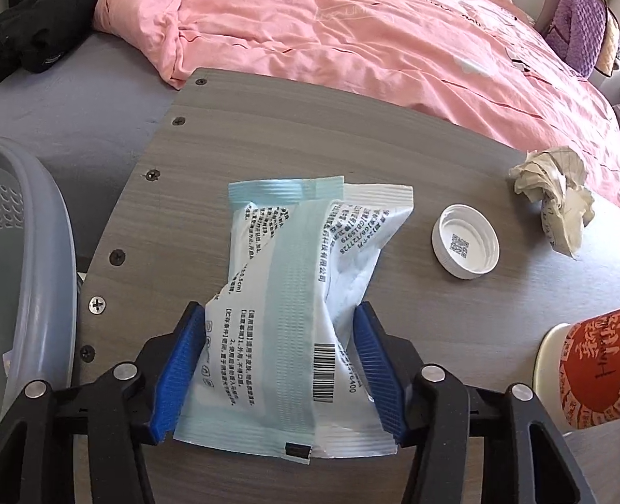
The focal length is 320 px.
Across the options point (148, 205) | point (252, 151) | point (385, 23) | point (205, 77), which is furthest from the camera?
point (385, 23)

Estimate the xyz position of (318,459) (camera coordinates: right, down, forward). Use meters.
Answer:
(0.005, 0.081, 0.106)

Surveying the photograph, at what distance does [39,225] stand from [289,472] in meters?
0.14

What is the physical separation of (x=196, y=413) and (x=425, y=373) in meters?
0.07

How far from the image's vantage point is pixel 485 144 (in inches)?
8.20

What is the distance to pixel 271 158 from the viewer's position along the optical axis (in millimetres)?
163

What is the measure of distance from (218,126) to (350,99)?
9.1cm

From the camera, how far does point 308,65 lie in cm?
36.6

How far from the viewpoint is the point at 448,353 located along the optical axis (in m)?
0.13

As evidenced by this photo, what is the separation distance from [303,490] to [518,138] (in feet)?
1.64

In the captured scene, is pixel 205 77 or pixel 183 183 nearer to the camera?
pixel 183 183

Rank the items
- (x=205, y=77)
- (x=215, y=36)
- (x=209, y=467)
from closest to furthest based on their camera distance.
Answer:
(x=209, y=467) → (x=205, y=77) → (x=215, y=36)

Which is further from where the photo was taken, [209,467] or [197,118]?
[197,118]

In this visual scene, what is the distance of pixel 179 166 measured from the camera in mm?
152

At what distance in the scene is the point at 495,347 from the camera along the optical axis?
0.457 feet

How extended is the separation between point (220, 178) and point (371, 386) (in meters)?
0.12

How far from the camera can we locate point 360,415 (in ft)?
0.30

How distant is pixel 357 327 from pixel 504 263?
0.11m

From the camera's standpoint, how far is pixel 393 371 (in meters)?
0.08

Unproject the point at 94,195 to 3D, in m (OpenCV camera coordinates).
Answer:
(-0.273, -0.070, 0.335)

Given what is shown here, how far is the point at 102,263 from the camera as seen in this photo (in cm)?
12.2

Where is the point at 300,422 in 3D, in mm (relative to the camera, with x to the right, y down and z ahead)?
(-2, 55, 92)
